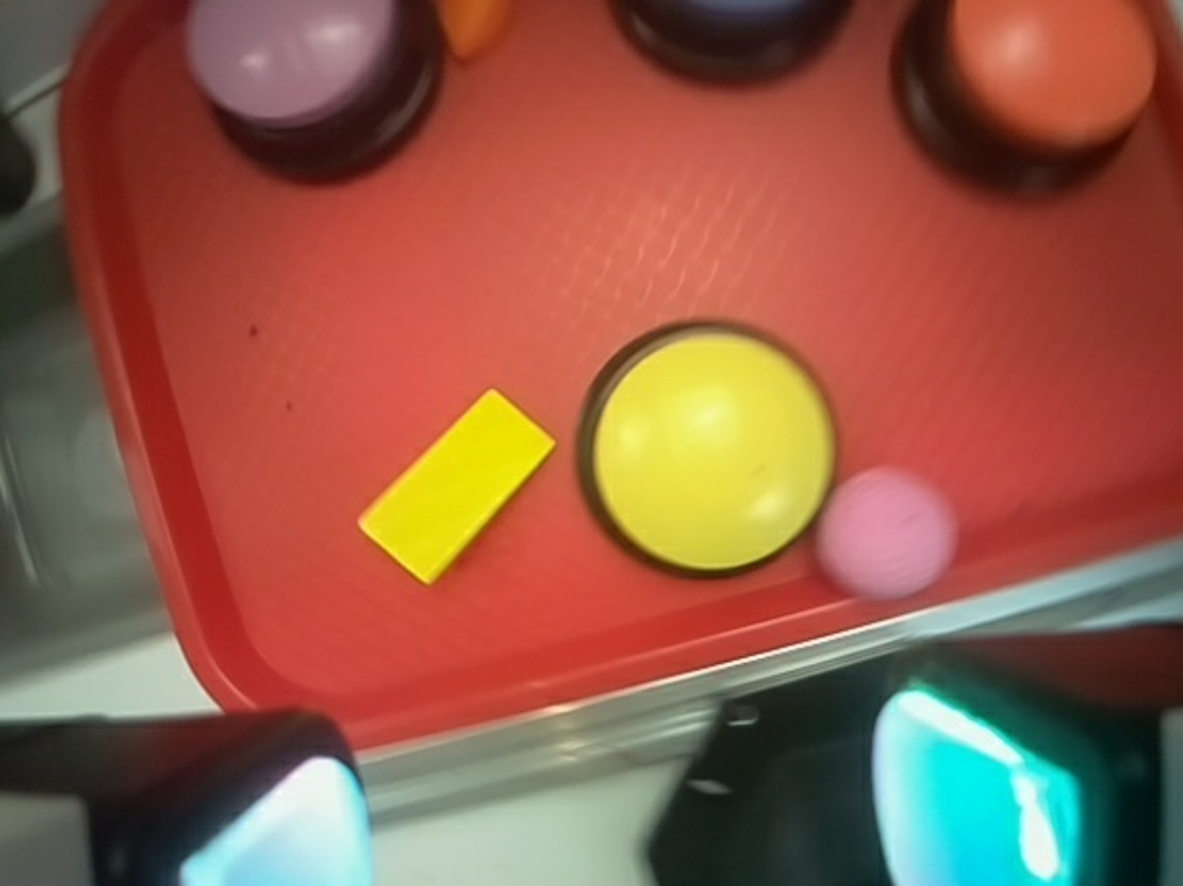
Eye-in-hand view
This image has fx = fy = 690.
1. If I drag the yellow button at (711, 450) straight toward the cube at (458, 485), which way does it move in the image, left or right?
left
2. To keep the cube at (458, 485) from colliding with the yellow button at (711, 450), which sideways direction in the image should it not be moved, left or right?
right
